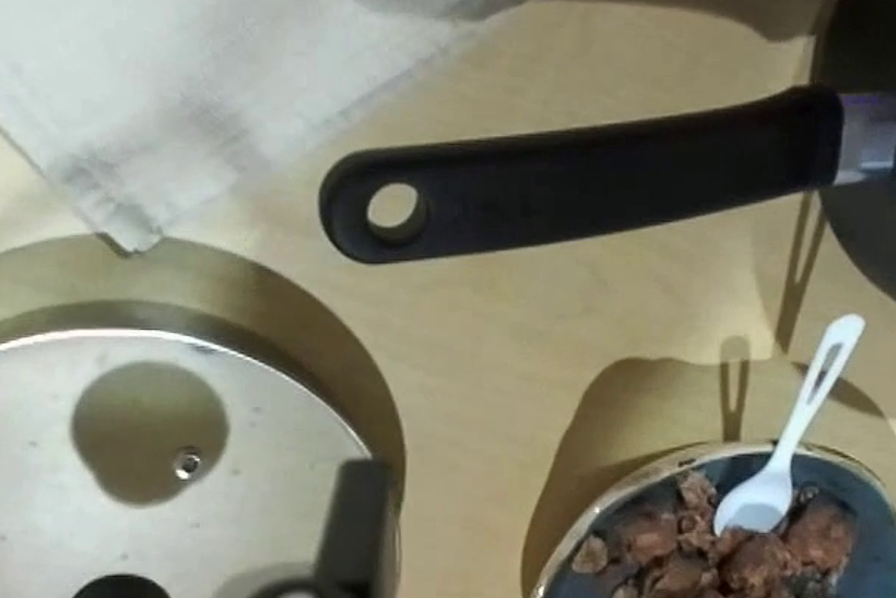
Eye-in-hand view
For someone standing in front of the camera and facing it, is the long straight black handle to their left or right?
left
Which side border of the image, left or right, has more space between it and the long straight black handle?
left
